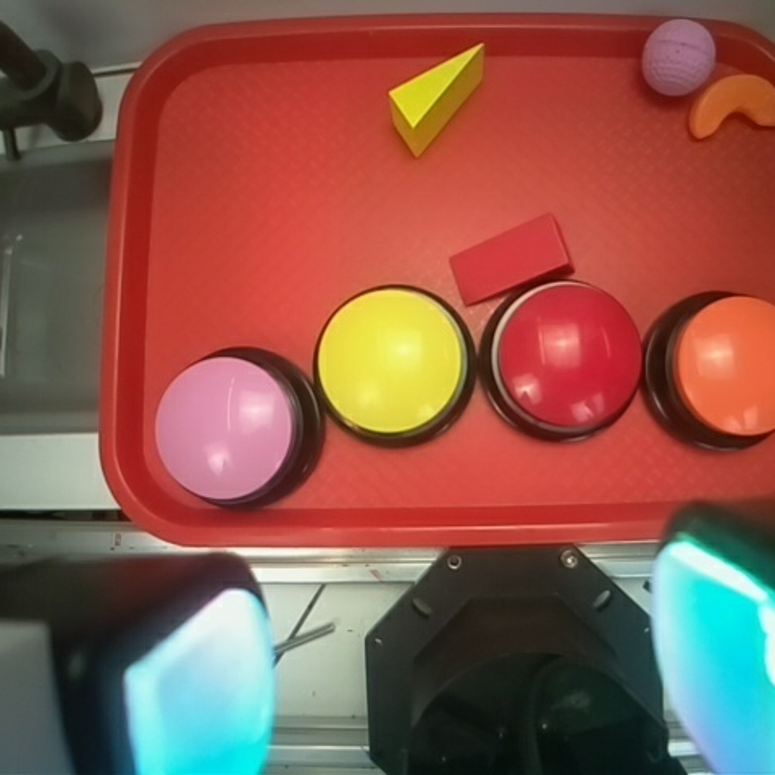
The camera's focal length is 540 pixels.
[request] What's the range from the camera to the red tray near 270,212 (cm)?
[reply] 30.3 centimetres
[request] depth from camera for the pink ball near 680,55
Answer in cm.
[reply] 27.8 centimetres
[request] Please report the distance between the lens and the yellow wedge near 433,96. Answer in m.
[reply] 0.278 metres
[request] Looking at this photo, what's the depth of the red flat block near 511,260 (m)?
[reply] 0.290 metres
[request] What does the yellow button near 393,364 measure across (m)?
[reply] 0.079 metres
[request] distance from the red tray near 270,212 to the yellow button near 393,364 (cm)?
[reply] 12.6 centimetres
